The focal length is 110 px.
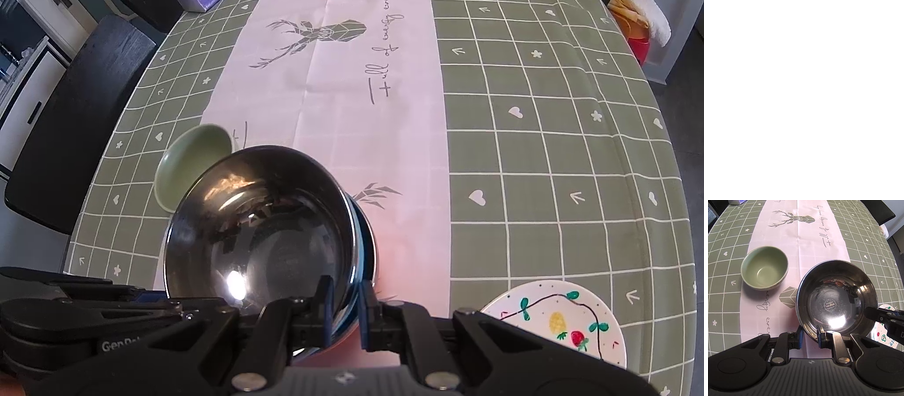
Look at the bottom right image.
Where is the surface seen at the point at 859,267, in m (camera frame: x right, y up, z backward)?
(0.166, 0.097, -0.313)

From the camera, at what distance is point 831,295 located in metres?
0.180

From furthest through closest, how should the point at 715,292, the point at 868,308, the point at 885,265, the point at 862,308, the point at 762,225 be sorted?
the point at 885,265 → the point at 762,225 → the point at 715,292 → the point at 862,308 → the point at 868,308

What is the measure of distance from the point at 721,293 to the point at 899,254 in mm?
2749

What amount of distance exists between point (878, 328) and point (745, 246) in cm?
43.0

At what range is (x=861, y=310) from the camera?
0.174 meters

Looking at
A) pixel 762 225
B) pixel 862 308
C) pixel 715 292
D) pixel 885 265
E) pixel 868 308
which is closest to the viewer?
pixel 868 308

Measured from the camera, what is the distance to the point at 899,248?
1680mm

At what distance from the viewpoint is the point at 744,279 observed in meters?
0.187

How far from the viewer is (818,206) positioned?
1.234 feet

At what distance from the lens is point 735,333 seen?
20.4 centimetres

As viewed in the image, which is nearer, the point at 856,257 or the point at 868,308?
the point at 868,308

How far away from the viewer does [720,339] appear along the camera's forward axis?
19.1 cm

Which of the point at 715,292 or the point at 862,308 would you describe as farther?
the point at 715,292

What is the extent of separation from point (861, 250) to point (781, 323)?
35.0cm

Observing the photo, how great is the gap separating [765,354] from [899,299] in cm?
45.6

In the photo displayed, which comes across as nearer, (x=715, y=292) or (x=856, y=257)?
(x=715, y=292)

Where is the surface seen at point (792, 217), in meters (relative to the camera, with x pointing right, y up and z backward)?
(-0.053, 0.288, -0.325)

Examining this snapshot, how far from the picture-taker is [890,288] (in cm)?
32.1

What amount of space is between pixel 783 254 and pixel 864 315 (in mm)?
193

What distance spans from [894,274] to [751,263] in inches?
19.67

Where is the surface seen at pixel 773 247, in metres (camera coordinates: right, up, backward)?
(-0.069, 0.108, -0.215)

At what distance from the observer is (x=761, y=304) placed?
0.232 metres
